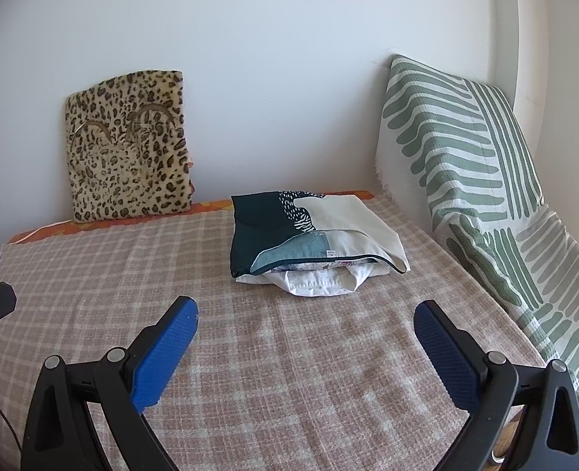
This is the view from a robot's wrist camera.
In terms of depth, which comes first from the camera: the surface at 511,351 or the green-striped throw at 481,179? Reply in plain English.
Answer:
Comparing the surface at 511,351 with the green-striped throw at 481,179, the nearer to the camera is the surface at 511,351.
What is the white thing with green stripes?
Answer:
A draped cloth or throw
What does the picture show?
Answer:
Two gripper fingers reach over a brownish checked cover holding a folded pile of dark and cream fabric, with a leopard-print item behind and a green-striped cloth on the right.
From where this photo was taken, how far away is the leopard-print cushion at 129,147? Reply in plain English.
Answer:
The leopard-print cushion at 129,147 lies at roughly 0.528 m from the camera.
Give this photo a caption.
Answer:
A robot gripper faces a checked surface with folded fabric and a leopard-print item by a pale wall.
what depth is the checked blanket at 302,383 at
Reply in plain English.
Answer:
Looking through the camera, the checked blanket at 302,383 is about 0.257 m away.
